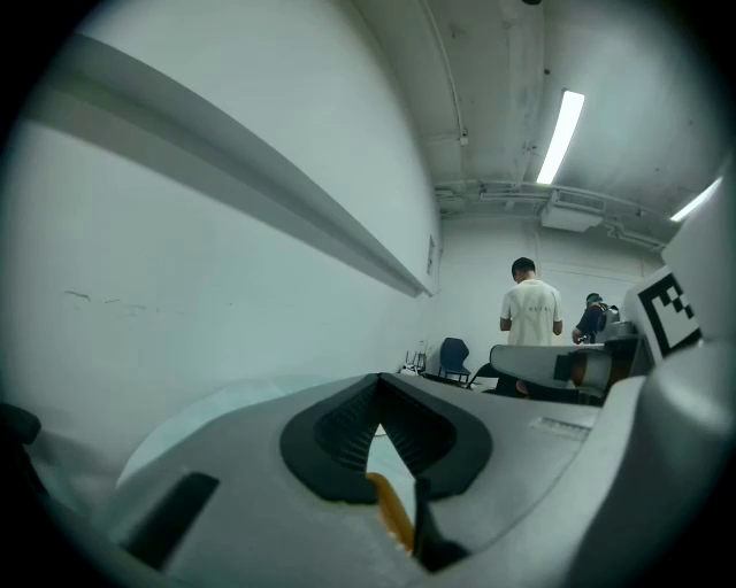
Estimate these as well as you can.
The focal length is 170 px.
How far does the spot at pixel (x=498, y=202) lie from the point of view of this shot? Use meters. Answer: approximately 2.427 meters
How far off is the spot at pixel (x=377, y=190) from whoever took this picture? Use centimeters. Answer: approximately 90.8 centimeters
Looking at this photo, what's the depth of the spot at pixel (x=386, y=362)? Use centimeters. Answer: approximately 168.2 centimeters
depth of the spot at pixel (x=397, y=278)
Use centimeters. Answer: approximately 170.8 centimeters
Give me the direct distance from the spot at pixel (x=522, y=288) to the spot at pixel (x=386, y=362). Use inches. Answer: approximately 53.4 inches
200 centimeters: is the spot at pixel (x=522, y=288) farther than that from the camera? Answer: no
